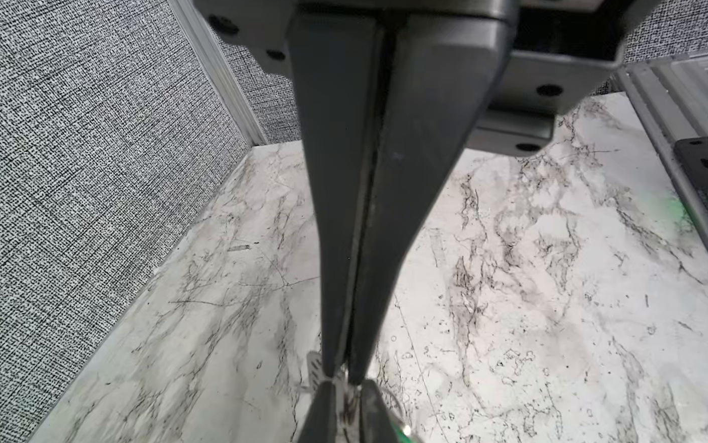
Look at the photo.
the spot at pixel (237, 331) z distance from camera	42.4 cm.
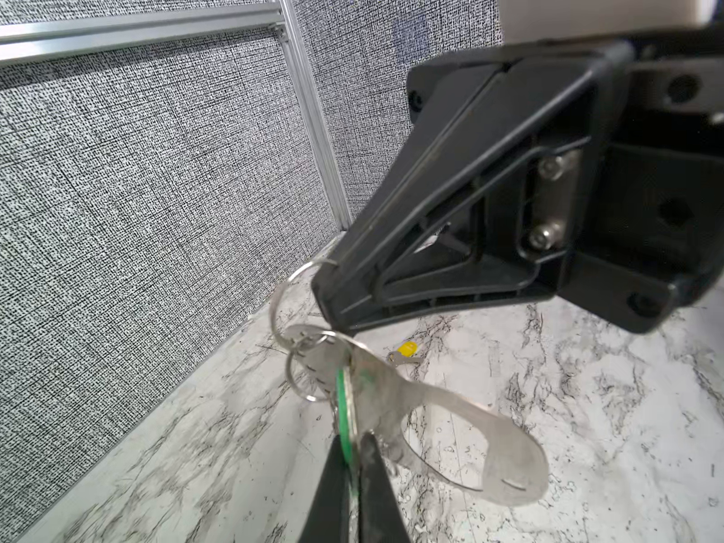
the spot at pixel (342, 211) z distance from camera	87.4 cm.
